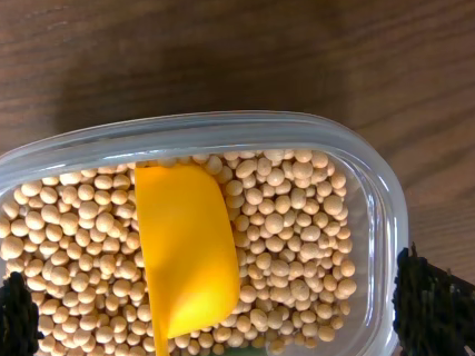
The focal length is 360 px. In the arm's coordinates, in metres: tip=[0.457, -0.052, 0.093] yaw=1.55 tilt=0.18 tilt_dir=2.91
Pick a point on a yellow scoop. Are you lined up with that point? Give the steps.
Yellow scoop: at (185, 226)
Where the gripper would land: (198, 246)
Error right in the image ≈ -0.005 m
Error up in the image ≈ 0.007 m
Image right, in the arm's axes = (cos(yaw), sin(yaw)) = (cos(1.55), sin(1.55)) = (0.021, 1.000)
Image up, in the arm's axes = (-sin(yaw), cos(yaw)) = (-1.000, 0.021)
Move = error right × image right + error up × image up = -0.005 × (0.021, 1.000) + 0.007 × (-1.000, 0.021) = (-0.007, -0.005) m
Target = tip + move = (0.457, -0.052) + (-0.007, -0.005) = (0.450, -0.057) m
Length of the move = √((-0.007)² + (-0.005)²) = 0.009 m
Lined up (within 0.02 m)? 0.009 < 0.02, so yes
